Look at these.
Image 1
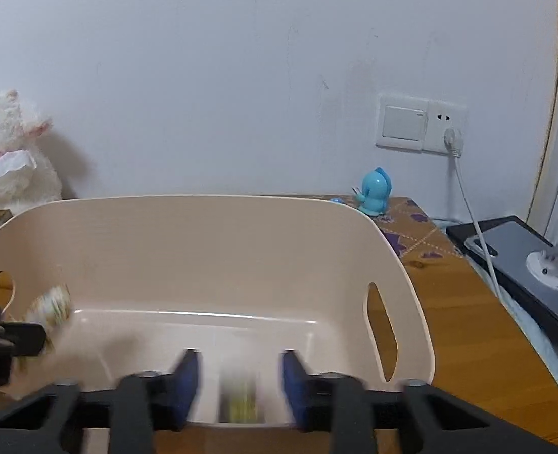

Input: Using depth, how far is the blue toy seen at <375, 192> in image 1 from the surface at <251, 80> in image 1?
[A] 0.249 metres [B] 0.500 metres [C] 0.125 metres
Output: [A] 0.249 metres
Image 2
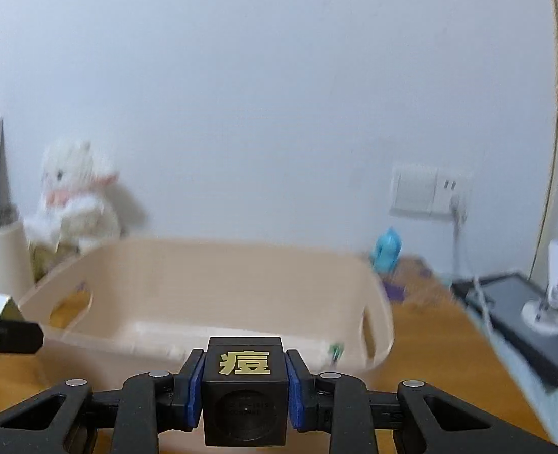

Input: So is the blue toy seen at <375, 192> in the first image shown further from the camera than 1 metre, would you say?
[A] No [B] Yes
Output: [A] No
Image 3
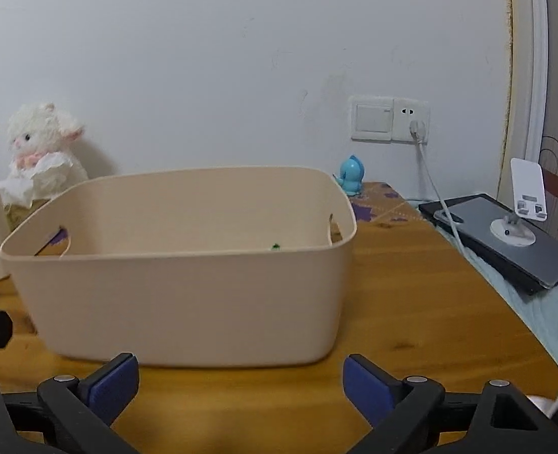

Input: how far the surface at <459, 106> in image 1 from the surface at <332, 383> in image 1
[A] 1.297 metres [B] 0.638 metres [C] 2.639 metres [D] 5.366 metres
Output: [B] 0.638 metres
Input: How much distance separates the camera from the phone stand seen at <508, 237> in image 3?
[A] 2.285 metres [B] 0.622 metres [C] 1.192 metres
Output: [B] 0.622 metres
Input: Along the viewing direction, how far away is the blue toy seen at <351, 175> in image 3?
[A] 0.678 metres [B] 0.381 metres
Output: [A] 0.678 metres
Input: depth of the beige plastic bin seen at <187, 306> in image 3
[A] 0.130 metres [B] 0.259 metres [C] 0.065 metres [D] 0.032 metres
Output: [B] 0.259 metres
